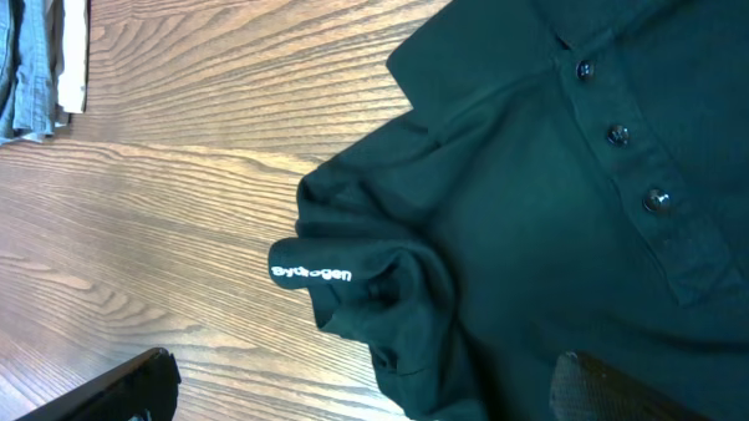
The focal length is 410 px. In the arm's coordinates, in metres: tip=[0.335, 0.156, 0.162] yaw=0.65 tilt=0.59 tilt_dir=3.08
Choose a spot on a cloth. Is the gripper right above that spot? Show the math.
Cloth: pixel (530, 228)
Going straight down, the gripper lands at: (493, 266)
Offset right in the picture: about 0.020 m
Offset up in the picture: about 0.023 m
Picture right, in the arm's axes = (cos(yaw), sin(yaw)) = (cos(0.65), sin(0.65)) = (0.796, 0.605)
Picture up, in the arm's axes = (-sin(yaw), cos(yaw)) = (-0.605, 0.796)
Move = offset right * picture right + offset up * picture up = 0.020 * (0.796, 0.605) + 0.023 * (-0.605, 0.796) = (0.002, 0.030) m
Goal = tip + move = (0.335, 0.156) + (0.002, 0.030) = (0.337, 0.186) m
Distance to move = sqrt(0.002^2 + 0.030^2) = 0.030 m
Lined up (within 0.02 m)? 0.030 >= 0.02, so no
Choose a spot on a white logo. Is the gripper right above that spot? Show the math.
White logo: pixel (327, 274)
Going straight down, the gripper lands at: (493, 266)
Offset right in the picture: about -0.092 m
Offset up in the picture: about -0.007 m
Picture right, in the arm's axes = (cos(yaw), sin(yaw)) = (cos(0.65), sin(0.65)) = (0.796, 0.605)
Picture up, in the arm's axes = (-sin(yaw), cos(yaw)) = (-0.605, 0.796)
Move = offset right * picture right + offset up * picture up = -0.092 * (0.796, 0.605) + (-0.007) * (-0.605, 0.796) = (-0.069, -0.061) m
Goal = tip + move = (0.335, 0.156) + (-0.069, -0.061) = (0.266, 0.095) m
Distance to move = sqrt((-0.069)^2 + (-0.061)^2) = 0.092 m
Lined up (within 0.02 m)? 0.092 >= 0.02, so no
